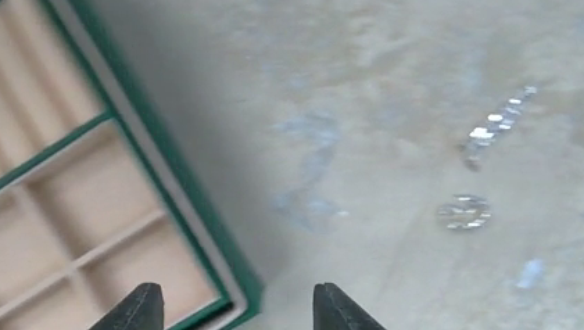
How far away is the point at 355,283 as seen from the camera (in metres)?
0.289

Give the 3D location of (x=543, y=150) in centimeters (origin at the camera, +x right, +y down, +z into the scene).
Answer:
(11.7, -0.6, 29.6)

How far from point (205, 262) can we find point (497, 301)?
0.147 m

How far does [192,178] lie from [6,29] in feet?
0.321

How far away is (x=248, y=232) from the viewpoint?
0.950 feet

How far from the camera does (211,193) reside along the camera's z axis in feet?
0.952

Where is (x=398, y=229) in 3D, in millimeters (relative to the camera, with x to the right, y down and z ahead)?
(50, 31, 292)

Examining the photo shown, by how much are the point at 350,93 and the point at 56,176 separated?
0.140 metres

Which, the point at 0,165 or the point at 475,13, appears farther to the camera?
the point at 475,13

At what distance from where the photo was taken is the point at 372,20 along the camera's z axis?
11.74 inches

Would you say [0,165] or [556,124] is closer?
[0,165]

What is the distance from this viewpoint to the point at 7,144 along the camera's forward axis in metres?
0.235

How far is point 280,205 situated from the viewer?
0.955 ft

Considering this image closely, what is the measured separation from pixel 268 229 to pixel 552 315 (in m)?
0.142

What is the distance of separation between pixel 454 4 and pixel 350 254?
12.7 cm

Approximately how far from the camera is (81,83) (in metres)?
0.236

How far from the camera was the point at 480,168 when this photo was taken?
29.4 cm

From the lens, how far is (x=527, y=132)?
0.296 meters

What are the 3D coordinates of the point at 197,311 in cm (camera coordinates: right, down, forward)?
(-3.7, 5.8, 23.1)

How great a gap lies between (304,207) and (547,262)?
0.118 meters

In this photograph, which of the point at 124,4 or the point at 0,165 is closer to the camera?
the point at 0,165
